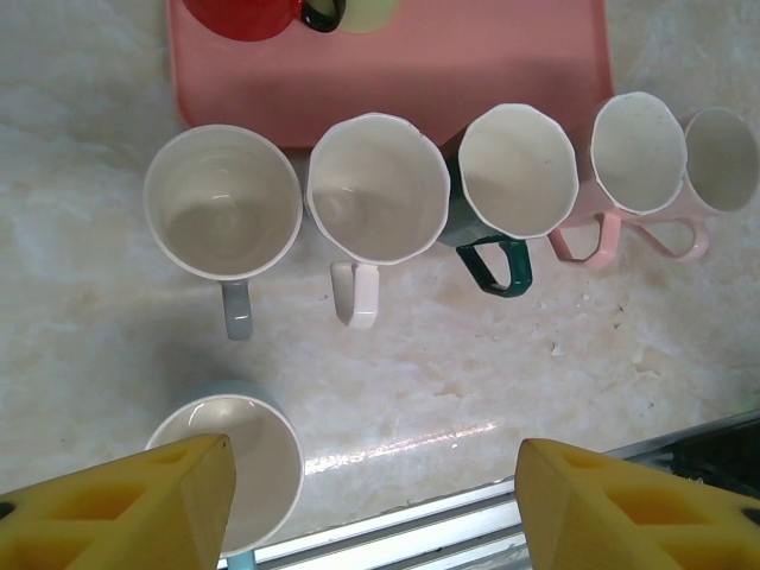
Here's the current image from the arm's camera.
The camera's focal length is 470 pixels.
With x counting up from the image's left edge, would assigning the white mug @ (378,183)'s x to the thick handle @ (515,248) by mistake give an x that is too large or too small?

Too small

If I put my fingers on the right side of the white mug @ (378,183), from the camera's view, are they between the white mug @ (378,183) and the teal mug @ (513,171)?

Yes

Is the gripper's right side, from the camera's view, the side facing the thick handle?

Yes

